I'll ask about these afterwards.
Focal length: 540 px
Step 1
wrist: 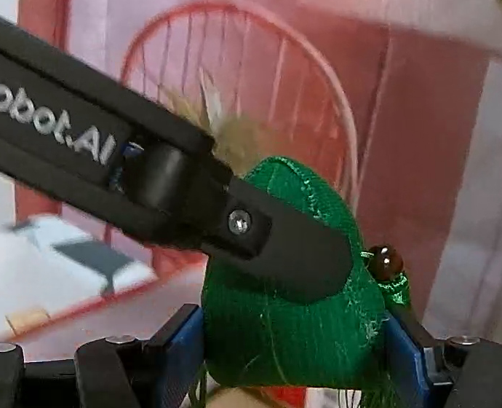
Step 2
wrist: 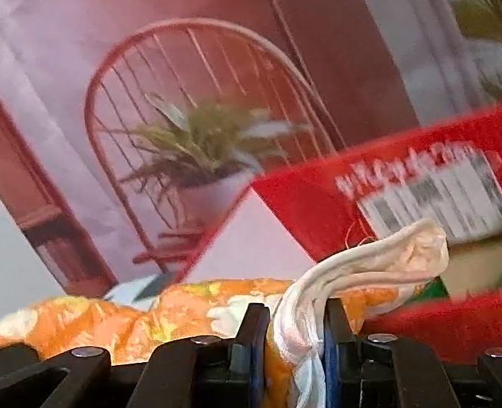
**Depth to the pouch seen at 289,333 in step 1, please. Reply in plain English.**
From the lens, the pouch seen at 289,333 in step 1 is about 131 millimetres away.

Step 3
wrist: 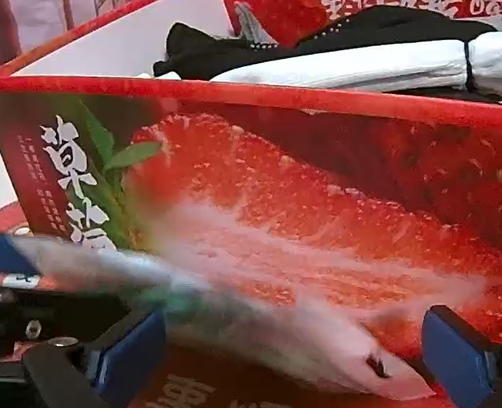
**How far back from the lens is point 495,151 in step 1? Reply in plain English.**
Along the camera's viewing axis, point 495,151 in step 1 is 498 millimetres out.

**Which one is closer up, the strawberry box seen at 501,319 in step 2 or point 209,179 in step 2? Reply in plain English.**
Checking the strawberry box seen at 501,319 in step 2 against point 209,179 in step 2, the one with less depth is the strawberry box seen at 501,319 in step 2.

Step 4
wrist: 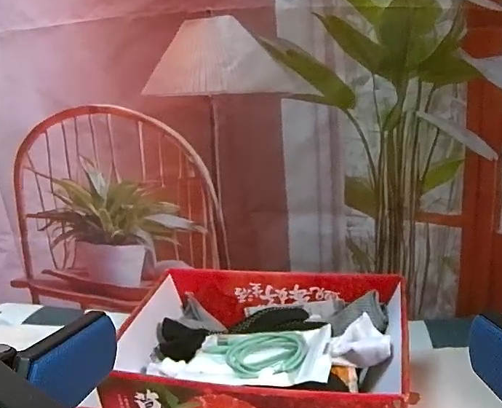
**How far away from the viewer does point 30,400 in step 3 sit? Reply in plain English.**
Point 30,400 in step 3 has a depth from the camera of 85 millimetres.

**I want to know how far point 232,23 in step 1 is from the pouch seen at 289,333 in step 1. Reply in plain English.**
The distance separating point 232,23 in step 1 and the pouch seen at 289,333 in step 1 is roughly 580 millimetres.

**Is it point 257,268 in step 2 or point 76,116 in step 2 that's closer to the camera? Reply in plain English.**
Of point 257,268 in step 2 and point 76,116 in step 2, nearest the camera position is point 257,268 in step 2.

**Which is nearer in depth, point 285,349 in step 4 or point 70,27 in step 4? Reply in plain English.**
In the depth comparison of point 285,349 in step 4 and point 70,27 in step 4, the closer one is point 285,349 in step 4.

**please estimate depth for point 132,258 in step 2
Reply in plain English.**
The range from the camera to point 132,258 in step 2 is 1023 millimetres.

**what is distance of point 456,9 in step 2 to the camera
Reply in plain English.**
From the lens, point 456,9 in step 2 is about 576 millimetres away.

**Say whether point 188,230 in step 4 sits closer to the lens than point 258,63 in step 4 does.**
no

